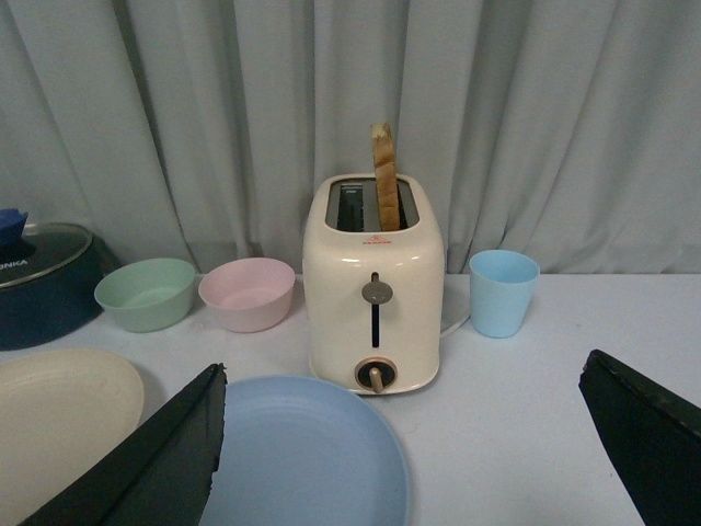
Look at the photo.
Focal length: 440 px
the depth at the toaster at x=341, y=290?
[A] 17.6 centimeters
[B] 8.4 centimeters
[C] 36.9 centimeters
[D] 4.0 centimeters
[C] 36.9 centimeters

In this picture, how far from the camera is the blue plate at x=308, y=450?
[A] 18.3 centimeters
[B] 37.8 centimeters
[B] 37.8 centimeters

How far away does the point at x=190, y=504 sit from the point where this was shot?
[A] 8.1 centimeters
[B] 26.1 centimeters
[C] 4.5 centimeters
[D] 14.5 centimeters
[A] 8.1 centimeters

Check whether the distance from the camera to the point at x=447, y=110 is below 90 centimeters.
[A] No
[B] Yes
[B] Yes

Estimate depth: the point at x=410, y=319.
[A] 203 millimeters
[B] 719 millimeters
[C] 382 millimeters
[C] 382 millimeters

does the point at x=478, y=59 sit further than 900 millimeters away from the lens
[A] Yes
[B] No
[B] No

